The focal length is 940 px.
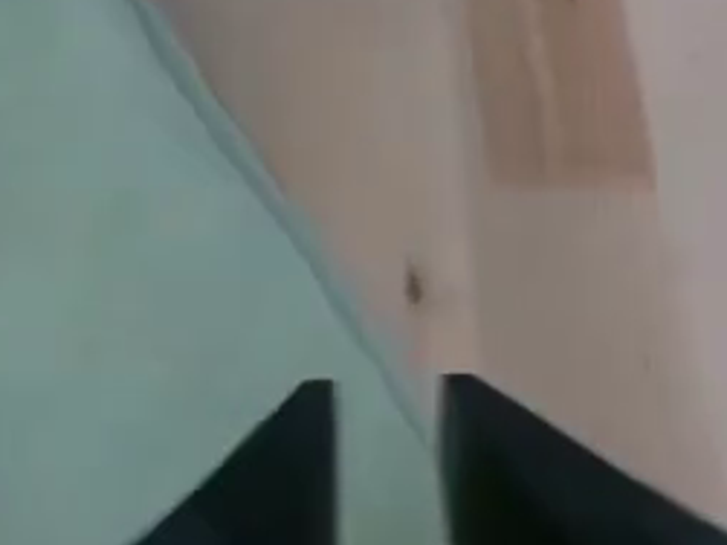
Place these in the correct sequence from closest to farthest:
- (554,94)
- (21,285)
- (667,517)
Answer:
1. (667,517)
2. (21,285)
3. (554,94)

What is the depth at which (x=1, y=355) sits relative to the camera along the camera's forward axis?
0.619 ft

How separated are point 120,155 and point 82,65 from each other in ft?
0.090

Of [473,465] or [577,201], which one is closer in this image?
[473,465]

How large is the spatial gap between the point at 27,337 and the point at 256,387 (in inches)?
1.93

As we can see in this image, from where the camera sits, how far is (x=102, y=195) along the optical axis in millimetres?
205

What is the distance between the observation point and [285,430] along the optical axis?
8.9cm

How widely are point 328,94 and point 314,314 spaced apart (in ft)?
0.181

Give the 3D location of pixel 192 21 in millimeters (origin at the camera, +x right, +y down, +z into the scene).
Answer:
(-42, -61, 226)

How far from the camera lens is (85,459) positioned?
0.181 m

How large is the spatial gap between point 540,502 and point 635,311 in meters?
0.135

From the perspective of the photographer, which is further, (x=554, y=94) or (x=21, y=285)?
(x=554, y=94)

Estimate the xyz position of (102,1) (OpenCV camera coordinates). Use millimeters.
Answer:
(-65, -67, 227)

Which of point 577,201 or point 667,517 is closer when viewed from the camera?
point 667,517

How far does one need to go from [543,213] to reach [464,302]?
0.093 ft

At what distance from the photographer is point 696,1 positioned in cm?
23.6

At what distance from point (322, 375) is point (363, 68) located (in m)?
0.076

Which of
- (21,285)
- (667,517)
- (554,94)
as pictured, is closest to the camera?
(667,517)

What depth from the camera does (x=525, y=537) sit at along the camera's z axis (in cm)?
7.6

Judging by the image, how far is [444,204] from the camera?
0.209m

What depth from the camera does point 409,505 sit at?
0.596 feet

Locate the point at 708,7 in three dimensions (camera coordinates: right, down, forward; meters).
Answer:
(0.084, -0.065, 0.236)

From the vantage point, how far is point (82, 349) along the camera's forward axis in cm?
19.0
